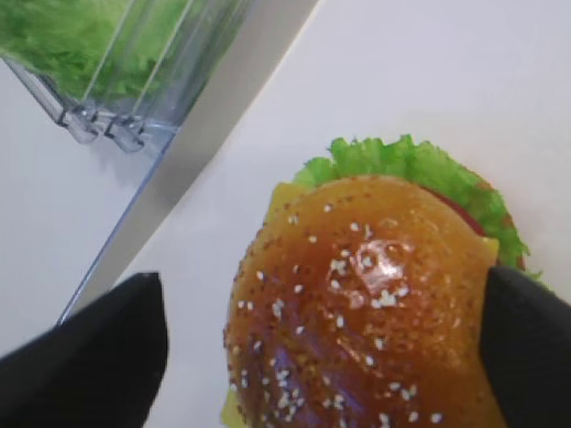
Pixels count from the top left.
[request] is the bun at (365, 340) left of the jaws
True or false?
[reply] false
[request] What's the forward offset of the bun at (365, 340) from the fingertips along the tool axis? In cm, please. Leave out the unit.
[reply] 0.6
